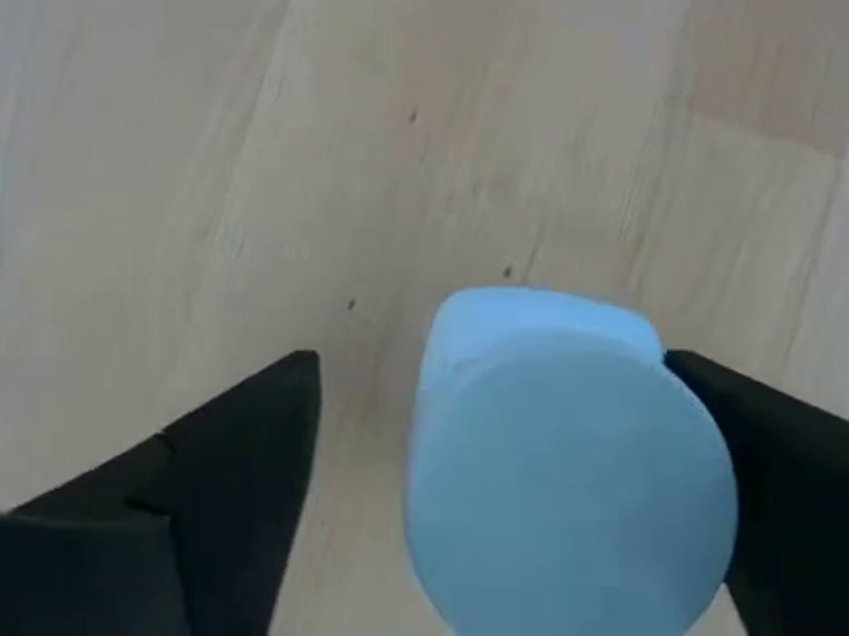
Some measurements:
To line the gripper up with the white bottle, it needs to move 6 mm to the right.
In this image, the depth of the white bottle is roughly 72 mm.
